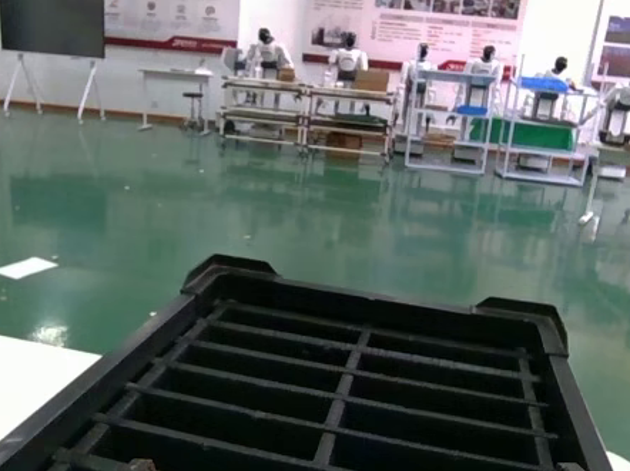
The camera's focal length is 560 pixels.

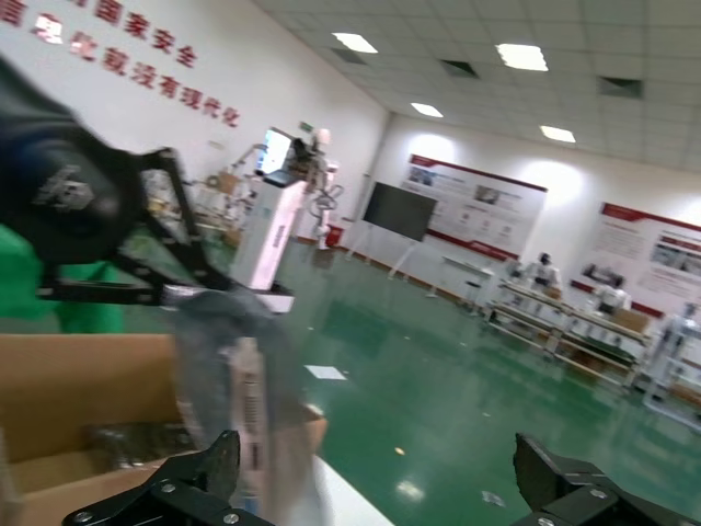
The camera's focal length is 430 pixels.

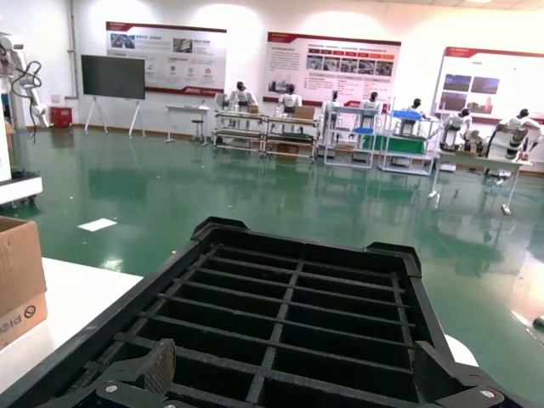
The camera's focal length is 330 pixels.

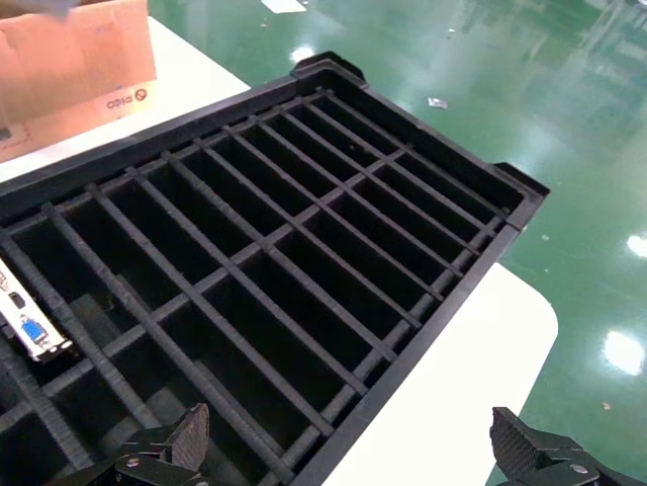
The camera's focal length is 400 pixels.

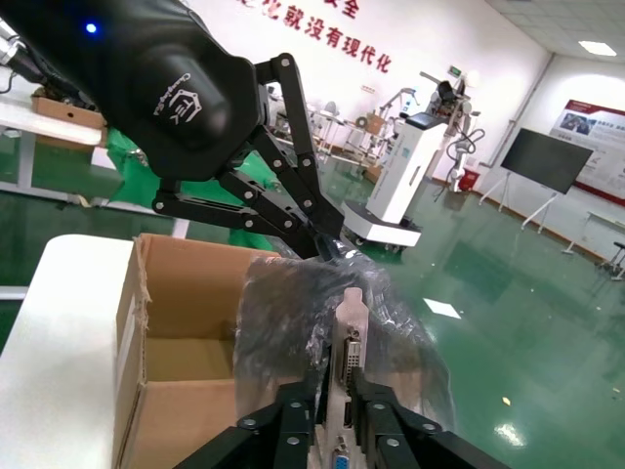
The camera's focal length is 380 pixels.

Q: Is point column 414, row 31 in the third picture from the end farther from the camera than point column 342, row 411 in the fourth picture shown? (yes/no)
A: yes
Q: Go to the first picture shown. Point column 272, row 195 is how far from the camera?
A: about 434 cm
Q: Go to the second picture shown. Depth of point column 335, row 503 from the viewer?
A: about 62 cm
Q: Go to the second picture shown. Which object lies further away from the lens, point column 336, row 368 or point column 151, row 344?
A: point column 336, row 368
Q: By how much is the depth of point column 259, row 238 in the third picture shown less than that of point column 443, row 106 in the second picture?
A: 618 cm
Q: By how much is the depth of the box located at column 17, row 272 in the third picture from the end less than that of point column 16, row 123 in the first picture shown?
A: 574 cm
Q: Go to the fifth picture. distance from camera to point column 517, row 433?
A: about 184 cm
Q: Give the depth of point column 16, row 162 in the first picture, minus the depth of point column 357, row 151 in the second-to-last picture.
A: 422 cm
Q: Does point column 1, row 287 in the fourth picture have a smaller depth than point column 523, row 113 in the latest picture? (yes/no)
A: yes
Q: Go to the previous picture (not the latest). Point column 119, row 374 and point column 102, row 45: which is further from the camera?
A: point column 102, row 45
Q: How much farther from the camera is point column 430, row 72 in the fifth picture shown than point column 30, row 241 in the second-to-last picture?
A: 567 cm
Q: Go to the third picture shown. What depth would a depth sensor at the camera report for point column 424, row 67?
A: about 550 cm
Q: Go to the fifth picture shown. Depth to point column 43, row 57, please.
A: about 19 cm
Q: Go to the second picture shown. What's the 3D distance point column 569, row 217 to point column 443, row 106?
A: about 254 cm
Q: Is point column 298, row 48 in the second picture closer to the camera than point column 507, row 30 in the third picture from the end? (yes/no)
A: no
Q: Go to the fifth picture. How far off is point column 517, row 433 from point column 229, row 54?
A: about 220 cm
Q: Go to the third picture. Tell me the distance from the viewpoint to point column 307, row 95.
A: about 599 cm
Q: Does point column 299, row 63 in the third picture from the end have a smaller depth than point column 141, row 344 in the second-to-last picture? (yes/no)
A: no
